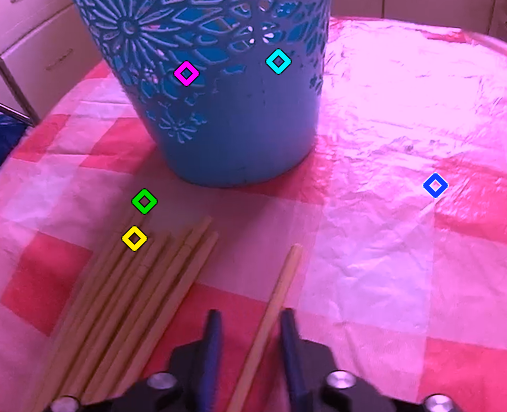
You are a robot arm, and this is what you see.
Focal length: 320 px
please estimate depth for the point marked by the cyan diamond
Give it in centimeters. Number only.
11.8
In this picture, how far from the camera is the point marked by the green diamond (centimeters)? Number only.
17.9
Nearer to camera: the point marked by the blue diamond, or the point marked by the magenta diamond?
point marked by the magenta diamond
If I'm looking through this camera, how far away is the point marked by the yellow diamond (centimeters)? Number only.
16.5
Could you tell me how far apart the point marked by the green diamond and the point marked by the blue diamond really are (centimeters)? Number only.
16.6
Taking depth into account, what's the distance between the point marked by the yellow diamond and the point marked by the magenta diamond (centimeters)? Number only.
9.4
